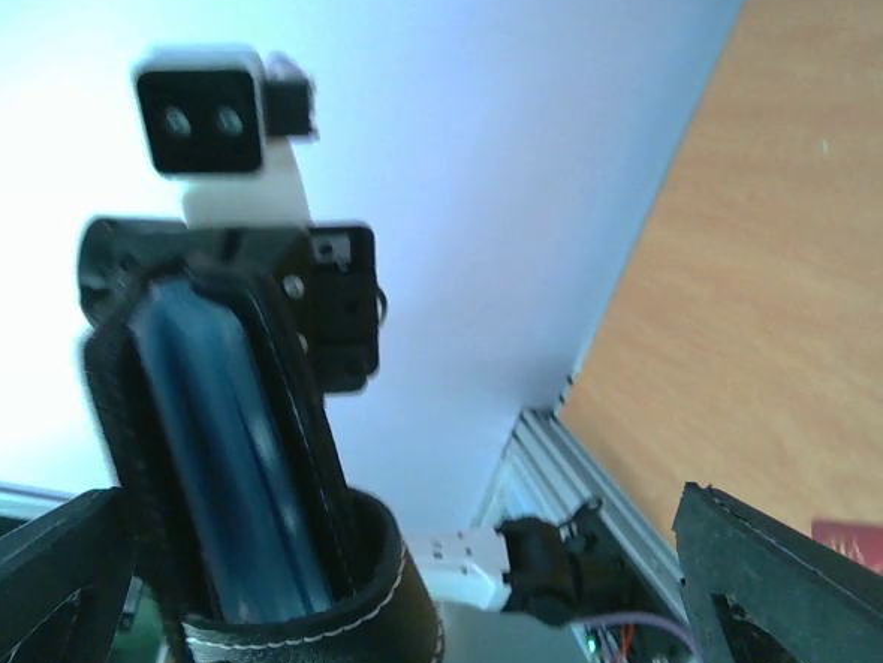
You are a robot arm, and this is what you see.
Compared with the jaws, the holder located at (247, 448) is off to the left.
The holder located at (247, 448) appears at a camera distance of 9 centimeters.
